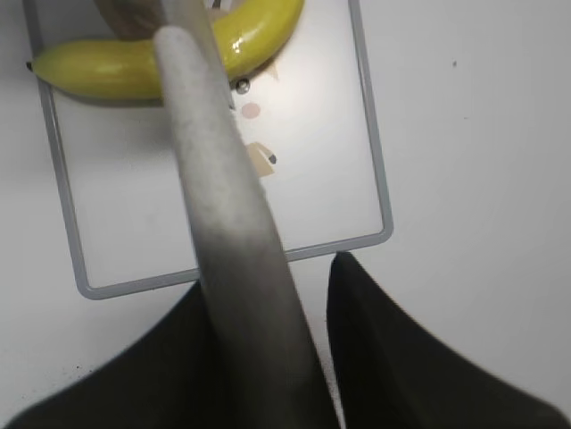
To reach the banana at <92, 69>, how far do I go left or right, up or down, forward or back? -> Move the gripper 4.3 in left, 1.4 in up and 6.8 in forward.
